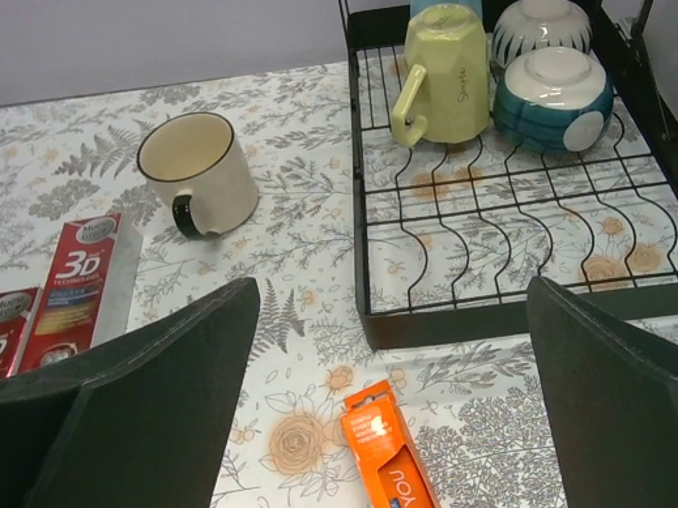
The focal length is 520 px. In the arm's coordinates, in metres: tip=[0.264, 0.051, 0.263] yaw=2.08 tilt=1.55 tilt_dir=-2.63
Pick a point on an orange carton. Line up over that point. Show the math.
Orange carton: at (401, 495)
Where the gripper would land: (431, 479)
Error right in the image ≈ -0.019 m
Error up in the image ≈ -0.010 m
Image right, in the arm's axes = (cos(yaw), sin(yaw)) = (cos(2.08), sin(2.08)) = (-0.487, 0.873)
Image up, in the arm's axes = (-sin(yaw), cos(yaw)) = (-0.873, -0.487)
Move = error right × image right + error up × image up = -0.019 × (-0.487, 0.873) + (-0.010) × (-0.873, -0.487) = (0.018, -0.012) m
Target = tip + move = (0.264, 0.051) + (0.018, -0.012) = (0.282, 0.039) m
Length of the move = √(0.018² + (-0.012)²) = 0.022 m
Lined up before the move (within 0.02 m)? 0.022 ≥ 0.02, so no
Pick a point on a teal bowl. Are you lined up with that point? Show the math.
Teal bowl: at (555, 94)
Where the gripper would land: (431, 479)
Error right in the image ≈ 0.127 m
Error up in the image ≈ 0.299 m
Image right, in the arm's axes = (cos(yaw), sin(yaw)) = (cos(2.08), sin(2.08)) = (-0.487, 0.873)
Image up, in the arm's axes = (-sin(yaw), cos(yaw)) = (-0.873, -0.487)
Move = error right × image right + error up × image up = 0.127 × (-0.487, 0.873) + 0.299 × (-0.873, -0.487) = (-0.323, -0.035) m
Target = tip + move = (0.264, 0.051) + (-0.323, -0.035) = (-0.059, 0.016) m
Length of the move = √((-0.323)² + (-0.035)²) = 0.325 m
Lined up (within 0.02 m)? 0.325 ≥ 0.02, so no
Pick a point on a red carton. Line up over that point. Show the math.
Red carton: at (85, 302)
Where the gripper would land: (431, 479)
Error right in the image ≈ -0.281 m
Error up in the image ≈ 0.135 m
Image right, in the arm's axes = (cos(yaw), sin(yaw)) = (cos(2.08), sin(2.08)) = (-0.487, 0.873)
Image up, in the arm's axes = (-sin(yaw), cos(yaw)) = (-0.873, -0.487)
Move = error right × image right + error up × image up = -0.281 × (-0.487, 0.873) + 0.135 × (-0.873, -0.487) = (0.019, -0.311) m
Target = tip + move = (0.264, 0.051) + (0.019, -0.311) = (0.283, -0.260) m
Length of the move = √(0.019² + (-0.311)²) = 0.312 m
Lined up before the move (within 0.02 m)? 0.312 ≥ 0.02, so no
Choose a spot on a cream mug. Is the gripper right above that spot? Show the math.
Cream mug: at (192, 188)
Where the gripper would land: (431, 479)
Error right in the image ≈ -0.192 m
Error up in the image ≈ 0.220 m
Image right, in the arm's axes = (cos(yaw), sin(yaw)) = (cos(2.08), sin(2.08)) = (-0.487, 0.873)
Image up, in the arm's axes = (-sin(yaw), cos(yaw)) = (-0.873, -0.487)
Move = error right × image right + error up × image up = -0.192 × (-0.487, 0.873) + 0.220 × (-0.873, -0.487) = (-0.099, -0.275) m
Target = tip + move = (0.264, 0.051) + (-0.099, -0.275) = (0.165, -0.224) m
Length of the move = √((-0.099)² + (-0.275)²) = 0.292 m
Lined up (within 0.02 m)? 0.292 ≥ 0.02, so no
